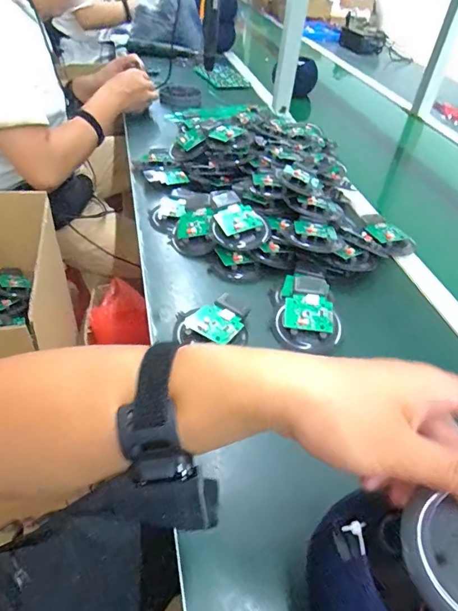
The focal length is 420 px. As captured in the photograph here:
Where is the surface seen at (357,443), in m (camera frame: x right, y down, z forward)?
(0.072, 0.078, 0.239)

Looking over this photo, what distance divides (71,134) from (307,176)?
20.21 inches

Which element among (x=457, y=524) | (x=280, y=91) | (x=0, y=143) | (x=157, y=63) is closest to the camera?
(x=457, y=524)

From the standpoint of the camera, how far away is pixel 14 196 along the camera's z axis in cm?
80.5

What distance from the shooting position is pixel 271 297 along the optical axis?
23.02 inches

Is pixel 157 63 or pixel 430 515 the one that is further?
pixel 157 63

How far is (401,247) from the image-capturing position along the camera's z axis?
69.0cm

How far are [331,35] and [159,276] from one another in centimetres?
179.3

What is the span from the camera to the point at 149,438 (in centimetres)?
25.7

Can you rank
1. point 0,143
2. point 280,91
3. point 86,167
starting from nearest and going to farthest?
point 0,143, point 280,91, point 86,167

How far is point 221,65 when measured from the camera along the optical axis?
1.34 meters

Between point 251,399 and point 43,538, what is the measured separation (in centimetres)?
37.7

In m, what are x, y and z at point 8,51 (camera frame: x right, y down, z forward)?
(-0.411, -0.472, 0.788)

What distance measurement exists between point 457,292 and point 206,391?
1.04 meters

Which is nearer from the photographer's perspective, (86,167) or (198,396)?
(198,396)

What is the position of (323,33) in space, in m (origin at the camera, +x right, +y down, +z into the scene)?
(0.413, -1.195, 1.858)

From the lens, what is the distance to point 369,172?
6.580 ft

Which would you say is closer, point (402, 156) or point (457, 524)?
point (457, 524)

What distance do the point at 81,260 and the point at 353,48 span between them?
1467mm

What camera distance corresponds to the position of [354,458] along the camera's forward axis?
0.24 metres

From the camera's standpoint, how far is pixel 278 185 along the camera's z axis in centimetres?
68.0

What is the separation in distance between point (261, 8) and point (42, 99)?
1881 millimetres

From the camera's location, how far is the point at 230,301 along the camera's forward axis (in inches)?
21.74
